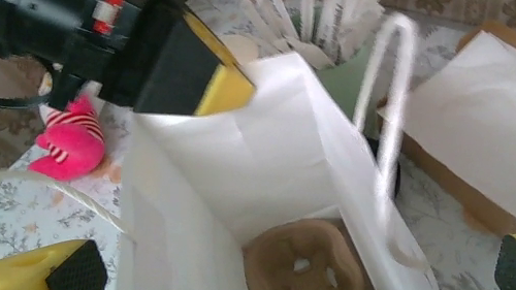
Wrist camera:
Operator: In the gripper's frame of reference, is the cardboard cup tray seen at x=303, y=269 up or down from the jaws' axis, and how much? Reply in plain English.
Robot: You'd move 25.5cm down.
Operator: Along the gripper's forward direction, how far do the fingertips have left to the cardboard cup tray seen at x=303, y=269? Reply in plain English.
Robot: The cardboard cup tray seen at x=303, y=269 is 22.9cm ahead.
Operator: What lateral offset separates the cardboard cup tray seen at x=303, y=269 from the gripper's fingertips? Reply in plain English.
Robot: 0.8cm right, more or less.
